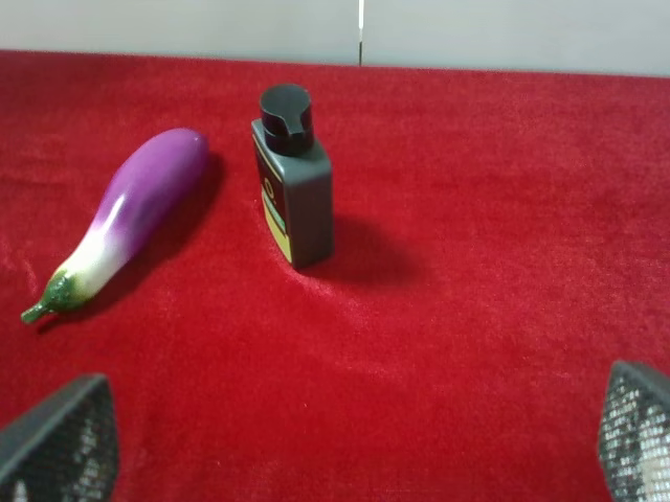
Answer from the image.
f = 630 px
Input: Teleop here, how wide is the eggplant so I can set the jaws? Tell me briefly.
Output: 0.039 metres or so.
Input: depth of the pump bottle
Tell me briefly.
Output: It's roughly 0.386 metres from the lens.
Input: wondering how long the eggplant is
Tell me briefly.
Output: Maybe 0.178 metres.
Input: how far away is the red cloth from the camera in this shot
Tell me briefly.
Output: 0.415 metres or so.
